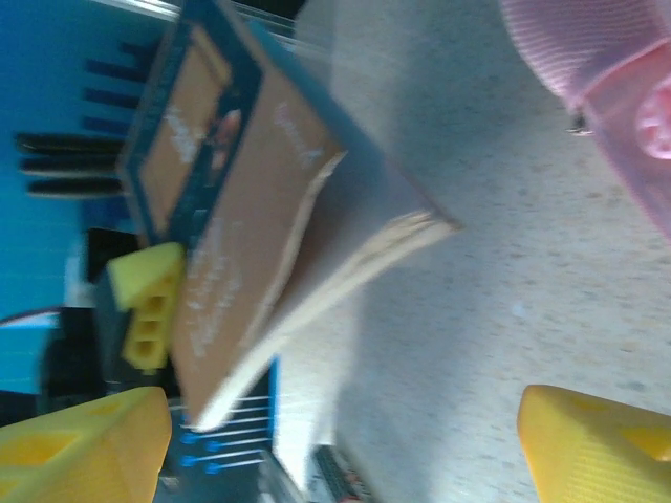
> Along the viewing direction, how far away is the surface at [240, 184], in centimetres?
16.0 cm
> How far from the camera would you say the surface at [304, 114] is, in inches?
4.9 in
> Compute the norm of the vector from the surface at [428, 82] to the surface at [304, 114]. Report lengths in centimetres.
24.9 cm
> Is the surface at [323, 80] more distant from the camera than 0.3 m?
Yes
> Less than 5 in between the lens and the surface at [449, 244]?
No
